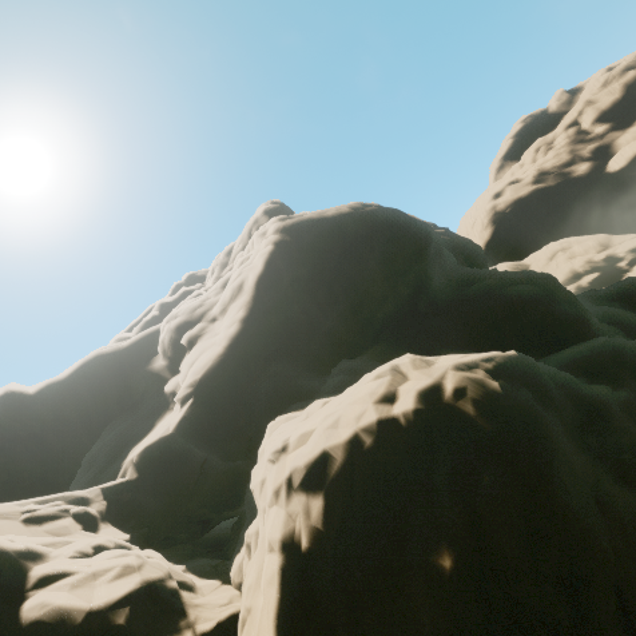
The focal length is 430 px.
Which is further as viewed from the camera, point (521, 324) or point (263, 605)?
point (521, 324)

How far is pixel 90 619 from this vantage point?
28.8 feet

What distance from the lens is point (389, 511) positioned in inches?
384

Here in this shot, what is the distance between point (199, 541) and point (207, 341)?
10.6m

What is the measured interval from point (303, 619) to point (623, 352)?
1667 cm

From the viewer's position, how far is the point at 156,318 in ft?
129

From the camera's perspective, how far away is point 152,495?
1822 cm

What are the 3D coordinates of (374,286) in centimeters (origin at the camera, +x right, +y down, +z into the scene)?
(323, -182, 2556)

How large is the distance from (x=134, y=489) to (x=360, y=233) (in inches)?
803

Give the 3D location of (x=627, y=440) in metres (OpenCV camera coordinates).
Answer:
(8.22, 3.29, 12.10)

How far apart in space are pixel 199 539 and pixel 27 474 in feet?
65.4

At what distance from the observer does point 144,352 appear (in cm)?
3372

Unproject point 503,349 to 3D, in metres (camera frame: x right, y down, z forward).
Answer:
(9.28, 1.62, 22.51)

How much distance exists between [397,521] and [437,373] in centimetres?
416

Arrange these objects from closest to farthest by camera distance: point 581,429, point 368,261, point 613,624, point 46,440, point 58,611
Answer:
point 613,624
point 58,611
point 581,429
point 368,261
point 46,440

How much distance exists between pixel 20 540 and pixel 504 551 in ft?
40.9

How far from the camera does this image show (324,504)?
1035 cm

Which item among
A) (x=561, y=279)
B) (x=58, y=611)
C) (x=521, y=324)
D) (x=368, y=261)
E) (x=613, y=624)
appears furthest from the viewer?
(x=561, y=279)

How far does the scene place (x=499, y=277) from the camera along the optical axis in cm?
2781

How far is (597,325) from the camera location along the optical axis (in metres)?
24.5

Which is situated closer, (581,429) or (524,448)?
(524,448)

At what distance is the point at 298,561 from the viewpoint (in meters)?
9.62
